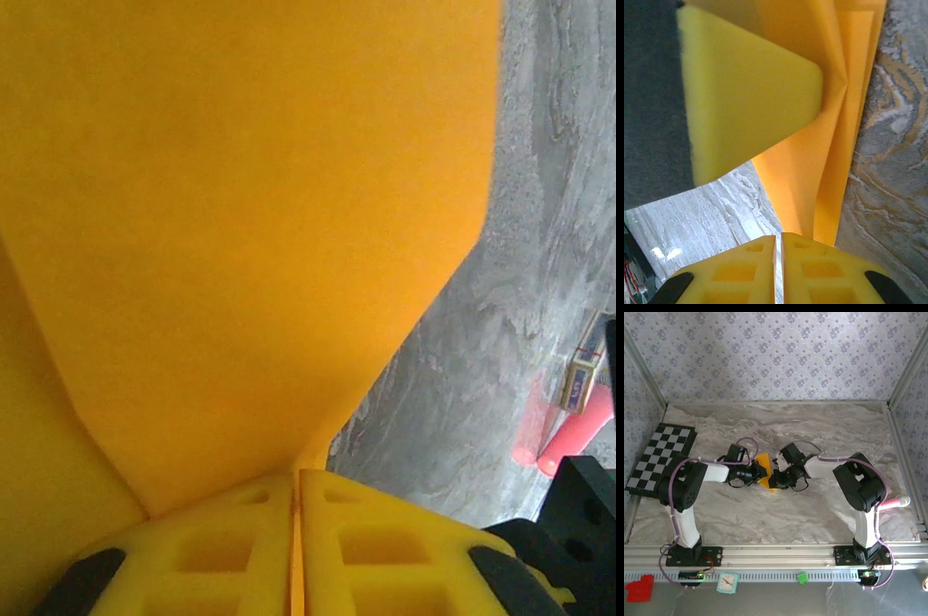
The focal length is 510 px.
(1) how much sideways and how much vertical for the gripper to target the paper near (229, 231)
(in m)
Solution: 0.009 to the left, then 0.051 up
